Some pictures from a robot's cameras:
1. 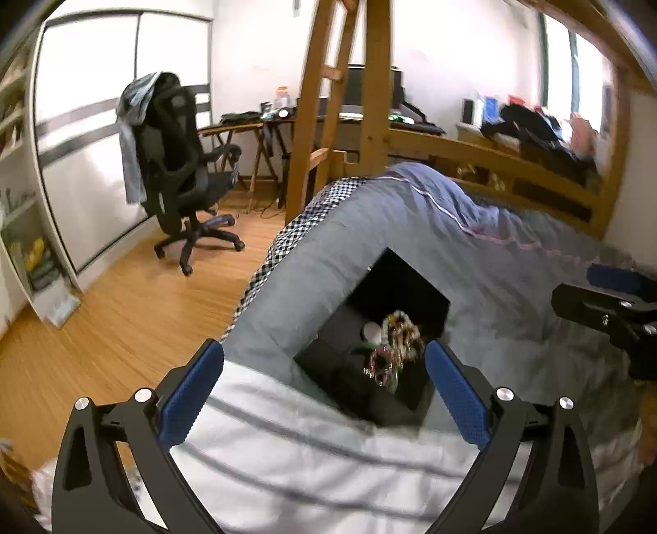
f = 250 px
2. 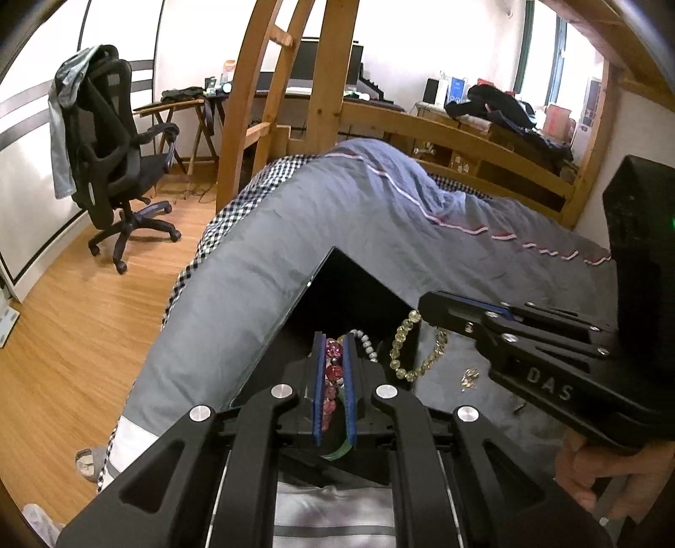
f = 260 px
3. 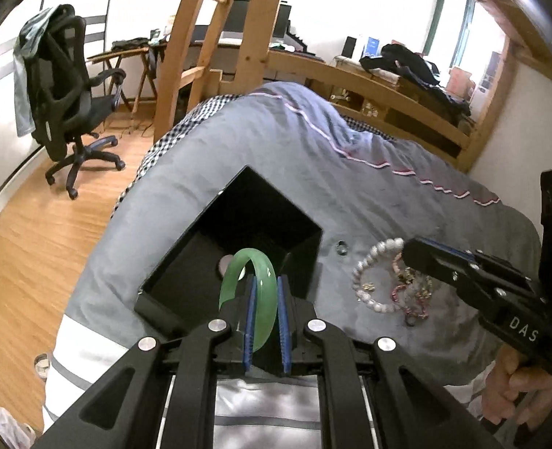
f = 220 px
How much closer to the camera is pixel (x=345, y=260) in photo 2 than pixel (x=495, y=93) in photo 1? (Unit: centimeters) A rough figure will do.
100 centimeters.
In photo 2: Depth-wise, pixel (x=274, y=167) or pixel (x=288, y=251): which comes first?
Pixel (x=288, y=251).
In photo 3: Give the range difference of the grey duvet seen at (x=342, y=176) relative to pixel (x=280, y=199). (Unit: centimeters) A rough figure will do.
18 centimeters.
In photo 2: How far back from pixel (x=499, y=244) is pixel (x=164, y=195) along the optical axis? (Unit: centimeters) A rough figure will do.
112 centimeters.
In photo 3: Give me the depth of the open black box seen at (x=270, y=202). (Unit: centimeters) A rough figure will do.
26 centimeters.
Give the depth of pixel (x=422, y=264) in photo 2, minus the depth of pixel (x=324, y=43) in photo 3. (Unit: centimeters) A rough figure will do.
-104 centimeters.
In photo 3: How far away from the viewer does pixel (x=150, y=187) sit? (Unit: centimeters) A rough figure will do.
24 centimeters.
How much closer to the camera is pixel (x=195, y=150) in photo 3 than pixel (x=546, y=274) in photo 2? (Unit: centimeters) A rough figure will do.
12 centimeters.
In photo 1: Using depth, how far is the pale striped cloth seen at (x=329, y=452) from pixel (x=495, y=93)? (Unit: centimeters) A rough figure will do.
229 centimeters.
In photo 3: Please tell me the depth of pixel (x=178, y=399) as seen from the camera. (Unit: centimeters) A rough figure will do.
4 centimeters.
